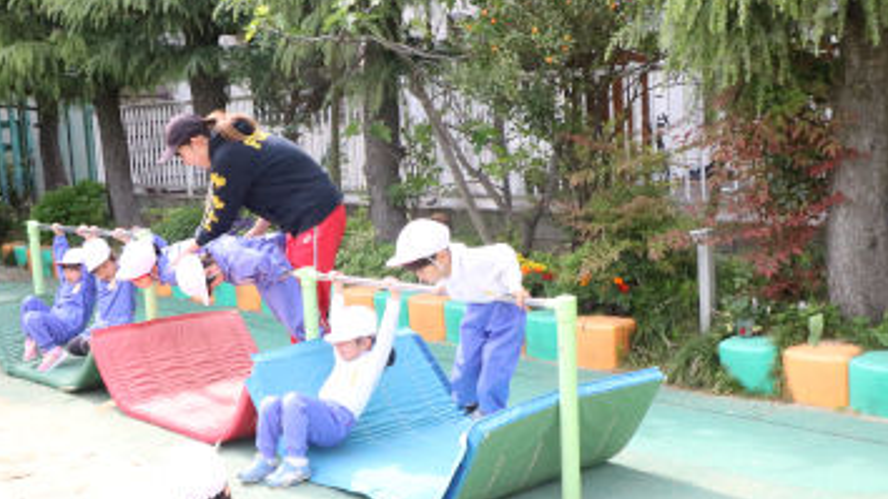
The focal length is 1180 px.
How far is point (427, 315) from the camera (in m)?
8.797
